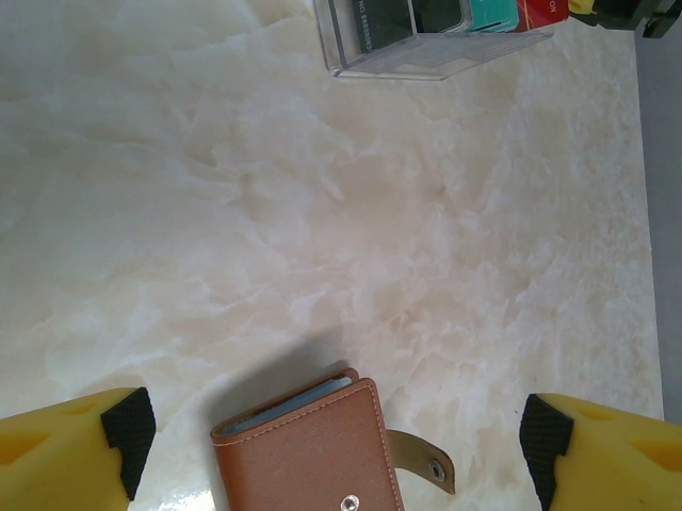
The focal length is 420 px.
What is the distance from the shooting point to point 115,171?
158mm

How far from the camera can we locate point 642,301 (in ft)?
1.566

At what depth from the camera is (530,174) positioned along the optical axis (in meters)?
0.339

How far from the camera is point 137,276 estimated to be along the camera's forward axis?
0.162 meters

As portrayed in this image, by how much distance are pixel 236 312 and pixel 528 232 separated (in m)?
0.251

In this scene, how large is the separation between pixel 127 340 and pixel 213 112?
0.333ft

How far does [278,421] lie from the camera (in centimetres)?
17.1

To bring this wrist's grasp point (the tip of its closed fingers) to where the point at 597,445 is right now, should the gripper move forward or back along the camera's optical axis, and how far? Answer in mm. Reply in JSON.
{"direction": "back", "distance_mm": 26}

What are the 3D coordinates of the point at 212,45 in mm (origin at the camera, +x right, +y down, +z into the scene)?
(-53, -94, 183)

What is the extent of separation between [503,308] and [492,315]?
1.5 cm

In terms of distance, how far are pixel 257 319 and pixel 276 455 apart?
0.058 metres

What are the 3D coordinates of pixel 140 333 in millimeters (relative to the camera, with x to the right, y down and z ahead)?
(-75, 29, 162)

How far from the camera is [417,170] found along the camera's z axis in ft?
0.847

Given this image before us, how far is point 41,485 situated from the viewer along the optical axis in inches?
2.38

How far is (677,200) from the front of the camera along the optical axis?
1.739 feet

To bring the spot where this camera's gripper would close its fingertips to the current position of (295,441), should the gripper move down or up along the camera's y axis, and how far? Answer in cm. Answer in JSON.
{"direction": "down", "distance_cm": 4.2}

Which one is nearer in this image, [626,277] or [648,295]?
[626,277]

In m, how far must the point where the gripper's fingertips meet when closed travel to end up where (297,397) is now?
0.103

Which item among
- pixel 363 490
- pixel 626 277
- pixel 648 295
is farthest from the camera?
pixel 648 295

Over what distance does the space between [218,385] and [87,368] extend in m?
0.051

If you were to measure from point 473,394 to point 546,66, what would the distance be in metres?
0.286

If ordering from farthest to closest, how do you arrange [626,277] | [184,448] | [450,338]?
[626,277]
[450,338]
[184,448]

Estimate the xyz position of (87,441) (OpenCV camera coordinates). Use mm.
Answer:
(-42, 31, 71)

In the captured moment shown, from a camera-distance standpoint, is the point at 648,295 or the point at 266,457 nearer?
the point at 266,457

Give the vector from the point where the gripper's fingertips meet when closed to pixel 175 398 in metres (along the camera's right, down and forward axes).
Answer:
(-0.065, 0.022, 0.075)

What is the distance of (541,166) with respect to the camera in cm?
35.0
